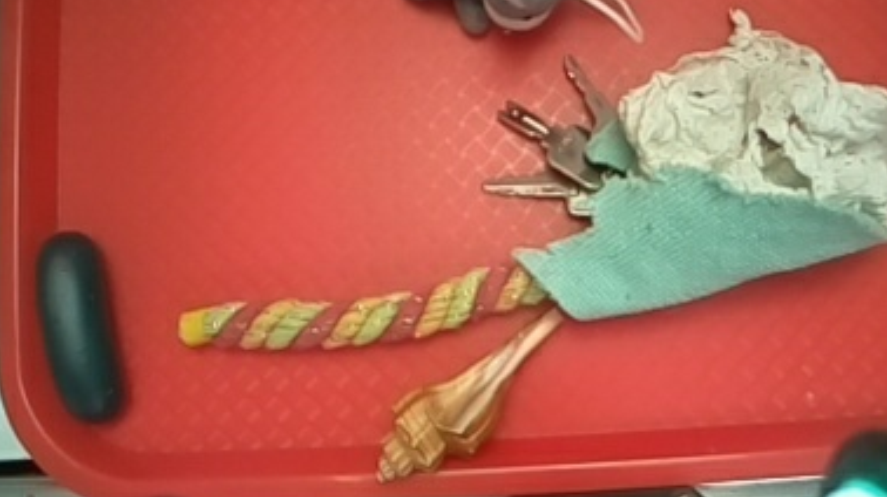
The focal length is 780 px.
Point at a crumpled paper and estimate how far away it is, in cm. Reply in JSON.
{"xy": [791, 132], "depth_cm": 28.8}
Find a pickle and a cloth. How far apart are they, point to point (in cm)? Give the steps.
Pickle: at (78, 324), depth ≈ 27.9 cm
Cloth: at (686, 247), depth ≈ 28.5 cm
Offset across the image ≈ 22.6 cm
Depth offset = 28.5 - 27.9 = 0.6 cm
Total distance = √(offset across the image² + depth offset²) = √(22.6² + 0.6²) = 22.6 cm
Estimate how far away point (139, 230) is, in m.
0.300
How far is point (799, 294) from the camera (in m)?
0.302
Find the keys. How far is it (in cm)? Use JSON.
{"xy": [552, 153], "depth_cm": 30.0}
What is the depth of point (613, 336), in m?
0.299
